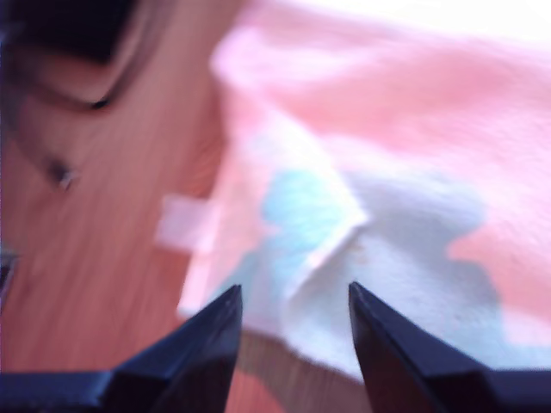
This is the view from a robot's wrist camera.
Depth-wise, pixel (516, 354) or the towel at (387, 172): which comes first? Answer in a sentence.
For pixel (516, 354) versus the towel at (387, 172), closer to the camera is pixel (516, 354).

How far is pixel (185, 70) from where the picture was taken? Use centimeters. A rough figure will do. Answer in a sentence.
The depth of pixel (185, 70) is 27 centimeters.

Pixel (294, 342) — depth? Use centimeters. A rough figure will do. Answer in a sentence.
Pixel (294, 342) sits 19 centimeters from the camera.

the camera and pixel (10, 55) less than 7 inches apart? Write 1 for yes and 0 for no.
0

